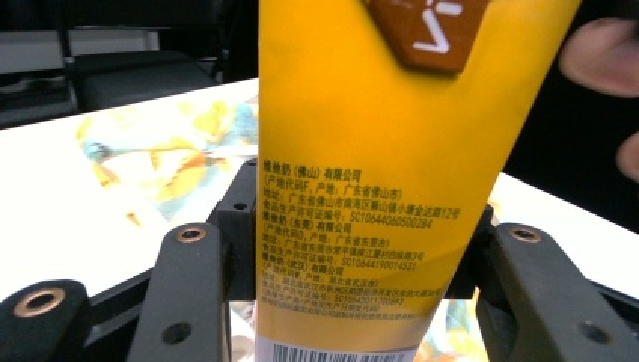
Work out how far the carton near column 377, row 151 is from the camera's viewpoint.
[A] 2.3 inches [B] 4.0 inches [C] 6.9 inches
[A] 2.3 inches

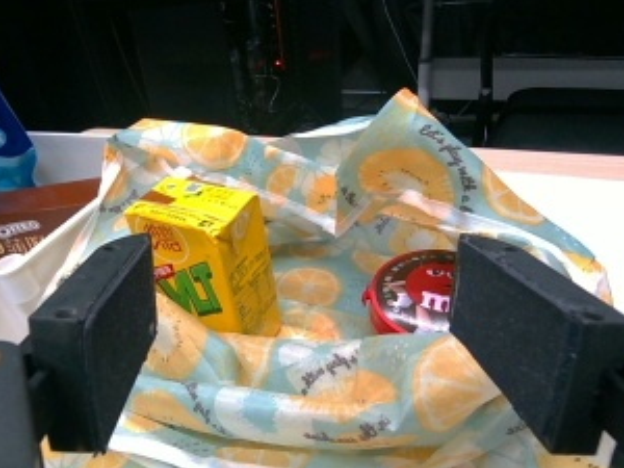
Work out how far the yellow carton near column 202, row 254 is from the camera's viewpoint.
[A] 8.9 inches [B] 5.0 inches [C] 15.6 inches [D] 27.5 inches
[A] 8.9 inches

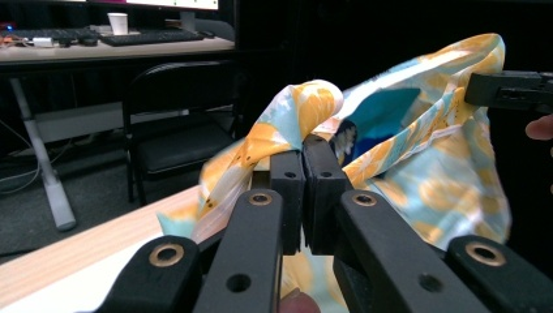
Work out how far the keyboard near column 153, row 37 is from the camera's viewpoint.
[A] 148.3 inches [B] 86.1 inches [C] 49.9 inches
[C] 49.9 inches

